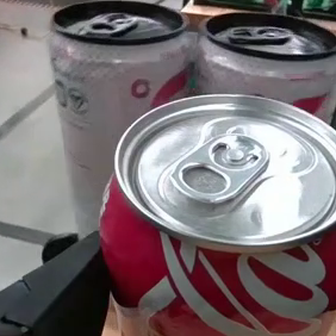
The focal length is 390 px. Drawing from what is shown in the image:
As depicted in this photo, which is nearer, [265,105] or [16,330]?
[16,330]

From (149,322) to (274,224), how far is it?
0.116ft

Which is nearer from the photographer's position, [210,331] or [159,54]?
[210,331]

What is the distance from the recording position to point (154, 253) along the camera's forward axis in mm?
78

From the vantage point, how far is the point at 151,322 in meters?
0.084

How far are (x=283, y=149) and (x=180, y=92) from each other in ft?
0.241

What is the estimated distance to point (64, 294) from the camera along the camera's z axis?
0.073 metres

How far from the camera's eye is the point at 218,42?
0.144 meters

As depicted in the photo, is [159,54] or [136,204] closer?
[136,204]

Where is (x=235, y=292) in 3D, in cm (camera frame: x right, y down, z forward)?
(1.3, 2.5, 7.5)

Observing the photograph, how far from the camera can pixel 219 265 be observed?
7.5 centimetres

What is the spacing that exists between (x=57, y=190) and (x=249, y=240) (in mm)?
1879

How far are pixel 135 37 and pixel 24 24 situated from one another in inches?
157.51

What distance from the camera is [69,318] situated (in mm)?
76

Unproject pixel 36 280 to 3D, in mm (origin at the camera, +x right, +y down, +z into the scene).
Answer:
(-25, 22, 75)

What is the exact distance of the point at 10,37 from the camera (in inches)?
140.51

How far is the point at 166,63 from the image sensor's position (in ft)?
0.478
